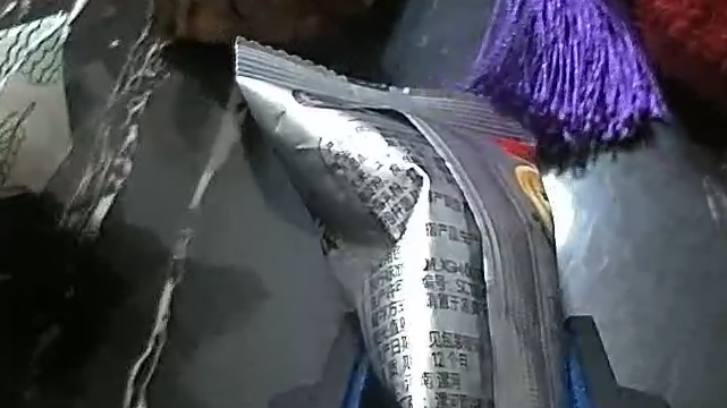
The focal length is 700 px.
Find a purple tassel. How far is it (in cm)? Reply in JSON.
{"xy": [573, 43], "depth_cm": 17.4}
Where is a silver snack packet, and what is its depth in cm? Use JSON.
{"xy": [414, 238], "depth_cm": 10.6}
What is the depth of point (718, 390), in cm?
12.1
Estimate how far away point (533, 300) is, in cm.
10.9
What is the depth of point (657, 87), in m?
0.17
